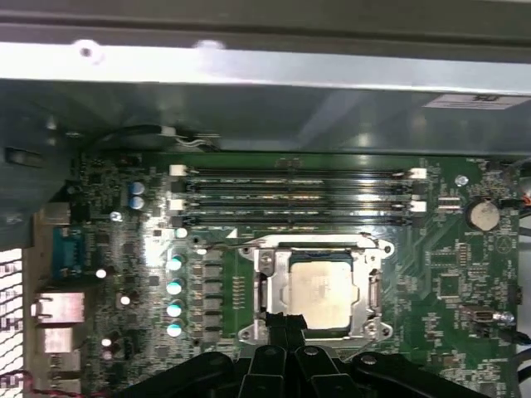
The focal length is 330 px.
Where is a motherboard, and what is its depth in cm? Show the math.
Position in the image: (392, 250)
Opposite edges: (52, 271), (516, 276)
Size in the image = √((516 − 52)² + (276 − 271)²) = 464 px
Real size ≈ 30.8 cm
Distance = focal length × real size ÷ size in the image = 330 × 30.8 ÷ 464 = 21.9 cm
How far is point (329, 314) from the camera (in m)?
0.21
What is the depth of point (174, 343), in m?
0.21
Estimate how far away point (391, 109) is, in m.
0.12
